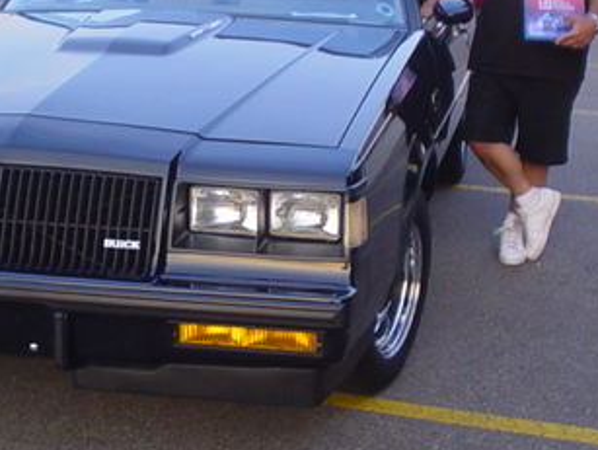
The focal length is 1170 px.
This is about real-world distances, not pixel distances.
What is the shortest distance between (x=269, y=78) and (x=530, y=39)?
1.68 meters

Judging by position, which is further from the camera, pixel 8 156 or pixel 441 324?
pixel 441 324

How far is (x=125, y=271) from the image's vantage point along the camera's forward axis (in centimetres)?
307

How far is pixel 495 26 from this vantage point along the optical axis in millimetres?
5083

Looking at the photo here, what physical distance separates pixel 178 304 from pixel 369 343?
85 cm

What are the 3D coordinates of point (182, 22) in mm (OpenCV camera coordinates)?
(-432, -750, 4292)

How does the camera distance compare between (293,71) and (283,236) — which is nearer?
(283,236)

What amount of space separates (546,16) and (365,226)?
2150mm

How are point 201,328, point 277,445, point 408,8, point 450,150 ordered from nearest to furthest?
point 201,328
point 277,445
point 408,8
point 450,150

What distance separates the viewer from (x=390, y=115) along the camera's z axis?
3.64 m

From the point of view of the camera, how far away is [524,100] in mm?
5168

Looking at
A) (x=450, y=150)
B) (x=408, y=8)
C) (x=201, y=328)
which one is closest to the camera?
(x=201, y=328)

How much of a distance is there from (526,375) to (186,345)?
1.69 metres

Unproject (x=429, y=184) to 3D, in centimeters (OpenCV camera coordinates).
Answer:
(54, -17, 490)

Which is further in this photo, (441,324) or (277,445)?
(441,324)

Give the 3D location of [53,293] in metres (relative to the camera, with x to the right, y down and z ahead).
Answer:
(-0.63, 0.18, 3.01)

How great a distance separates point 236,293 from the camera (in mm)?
3019

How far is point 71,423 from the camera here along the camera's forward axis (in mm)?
3689

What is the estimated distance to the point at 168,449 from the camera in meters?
3.57

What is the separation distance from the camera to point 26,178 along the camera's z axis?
3.09 meters

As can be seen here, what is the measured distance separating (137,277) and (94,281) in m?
0.11

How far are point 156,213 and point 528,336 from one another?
2127 millimetres

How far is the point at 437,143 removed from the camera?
4908 millimetres
